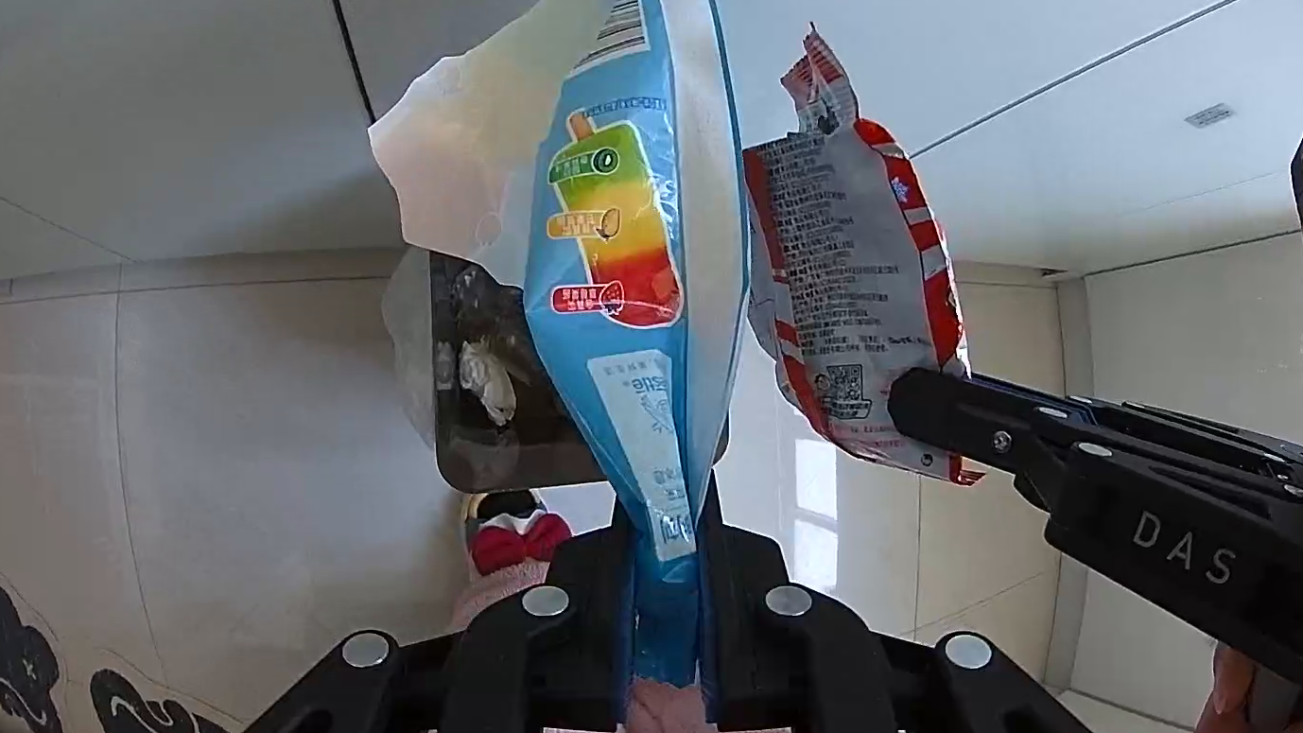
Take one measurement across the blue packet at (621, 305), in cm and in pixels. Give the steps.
Real span ≈ 4.0 cm
Opposite edges: (525, 297), (742, 315)
Apparent span = √((742 − 525)² + (315 − 297)²) = 218 px
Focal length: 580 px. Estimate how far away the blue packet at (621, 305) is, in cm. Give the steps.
Depth = focal length × real span ÷ apparent span = 580 × 4.0 ÷ 218 = 10.6 cm
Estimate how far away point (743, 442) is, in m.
0.77
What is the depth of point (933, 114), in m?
0.33
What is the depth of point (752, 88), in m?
0.30
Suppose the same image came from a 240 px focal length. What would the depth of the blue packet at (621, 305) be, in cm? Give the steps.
Depth = focal length × real span ÷ apparent span = 240 × 4.0 ÷ 218 = 4.4 cm
